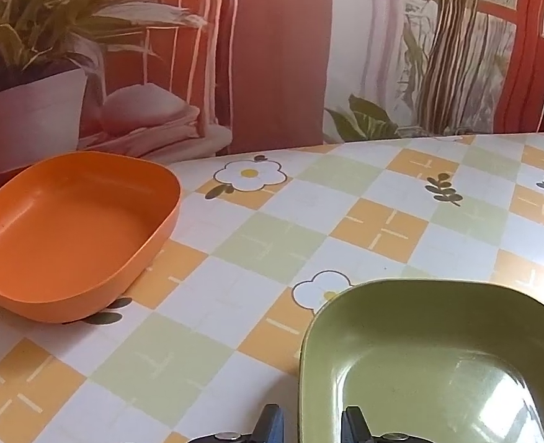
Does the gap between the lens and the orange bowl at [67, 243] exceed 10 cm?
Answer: Yes
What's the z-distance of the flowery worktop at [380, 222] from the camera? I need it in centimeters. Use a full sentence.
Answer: Measured from the camera, the flowery worktop at [380, 222] is 33.5 cm away.
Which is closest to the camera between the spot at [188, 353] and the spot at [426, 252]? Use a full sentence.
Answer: Comparing how far the spot at [188, 353] and the spot at [426, 252] are from the camera, the nearer is the spot at [188, 353].
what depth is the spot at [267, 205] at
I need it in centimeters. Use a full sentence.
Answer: Seen from the camera, the spot at [267, 205] lies at a depth of 34.7 cm.
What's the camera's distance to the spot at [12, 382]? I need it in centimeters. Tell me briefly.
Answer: The spot at [12, 382] is at a depth of 21.7 cm.
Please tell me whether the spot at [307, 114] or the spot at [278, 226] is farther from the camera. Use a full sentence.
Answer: When the spot at [307, 114] and the spot at [278, 226] are compared by camera distance, the farther is the spot at [307, 114].
